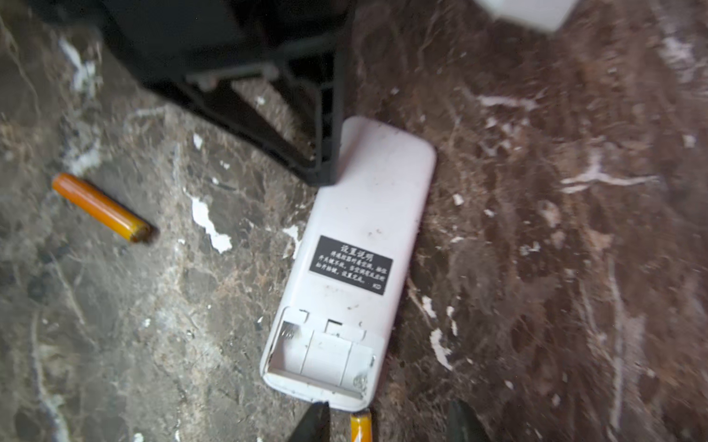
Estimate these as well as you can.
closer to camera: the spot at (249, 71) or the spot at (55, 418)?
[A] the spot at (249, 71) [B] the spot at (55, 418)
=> A
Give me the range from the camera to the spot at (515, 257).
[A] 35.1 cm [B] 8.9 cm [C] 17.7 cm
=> C
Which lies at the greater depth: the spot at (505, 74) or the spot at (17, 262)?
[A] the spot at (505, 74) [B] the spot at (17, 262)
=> A
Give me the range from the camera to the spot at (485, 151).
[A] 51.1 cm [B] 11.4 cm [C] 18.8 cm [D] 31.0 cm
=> C
